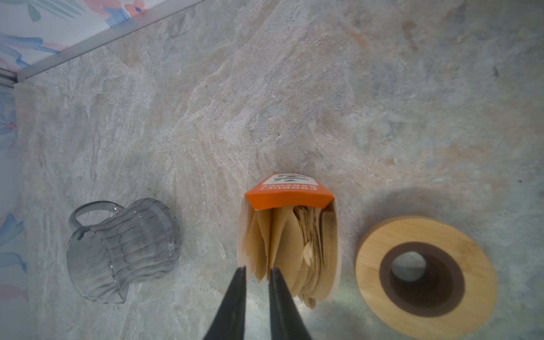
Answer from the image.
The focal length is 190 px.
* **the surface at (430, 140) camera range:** 183 mm
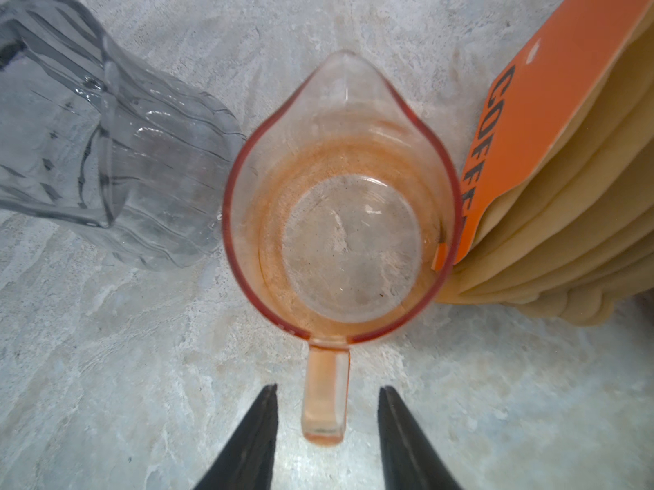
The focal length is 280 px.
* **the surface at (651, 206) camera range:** 84 mm
